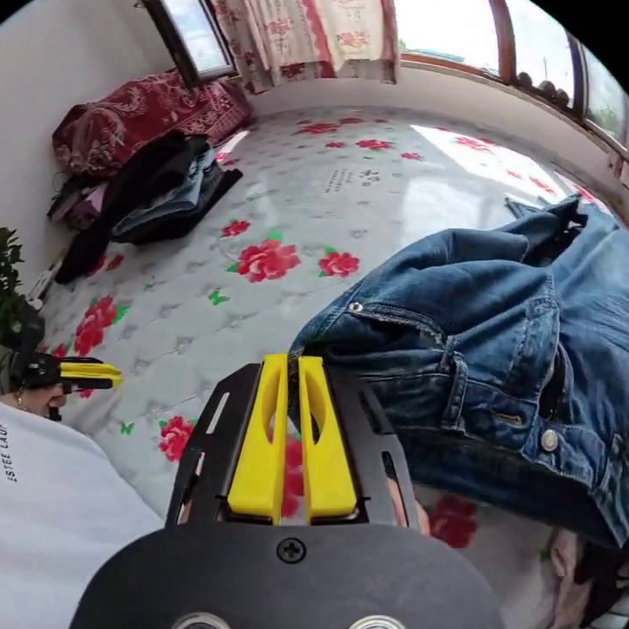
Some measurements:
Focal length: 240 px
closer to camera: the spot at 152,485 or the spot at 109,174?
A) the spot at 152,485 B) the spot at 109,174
A) the spot at 152,485

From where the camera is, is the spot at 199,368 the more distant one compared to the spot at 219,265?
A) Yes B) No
B) No

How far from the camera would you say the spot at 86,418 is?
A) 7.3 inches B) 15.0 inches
B) 15.0 inches

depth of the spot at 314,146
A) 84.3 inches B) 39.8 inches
B) 39.8 inches

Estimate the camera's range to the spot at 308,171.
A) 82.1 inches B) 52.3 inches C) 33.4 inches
C) 33.4 inches

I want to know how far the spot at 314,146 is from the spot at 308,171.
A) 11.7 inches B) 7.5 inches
A) 11.7 inches

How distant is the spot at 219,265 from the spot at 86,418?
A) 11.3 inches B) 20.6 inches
B) 20.6 inches

